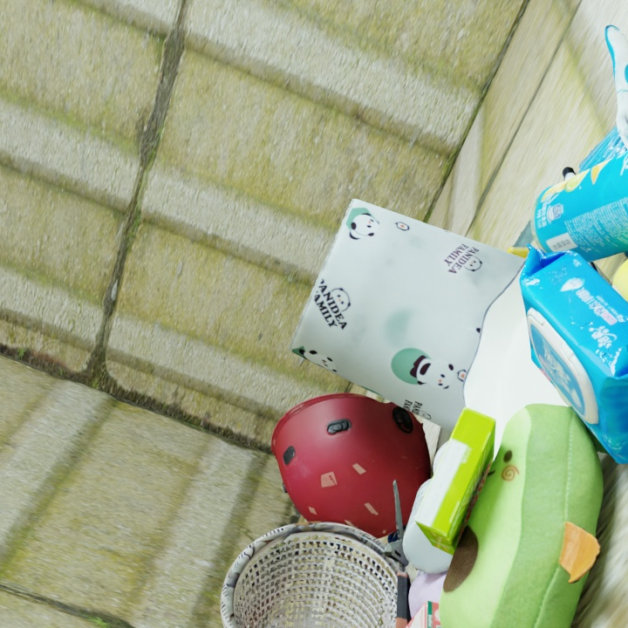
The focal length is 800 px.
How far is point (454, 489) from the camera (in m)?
0.583
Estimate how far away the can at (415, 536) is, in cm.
85.1
